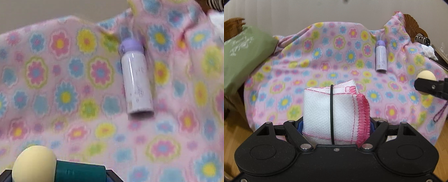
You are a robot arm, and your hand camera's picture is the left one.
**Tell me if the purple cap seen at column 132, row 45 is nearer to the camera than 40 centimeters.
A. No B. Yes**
A

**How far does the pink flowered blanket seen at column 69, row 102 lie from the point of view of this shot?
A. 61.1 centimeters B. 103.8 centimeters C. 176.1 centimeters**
A

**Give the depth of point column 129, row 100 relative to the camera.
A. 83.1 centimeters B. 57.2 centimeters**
B

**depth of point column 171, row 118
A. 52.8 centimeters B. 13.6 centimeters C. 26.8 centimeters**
A

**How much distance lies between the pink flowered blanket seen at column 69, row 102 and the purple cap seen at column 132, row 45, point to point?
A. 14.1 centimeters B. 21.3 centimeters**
B

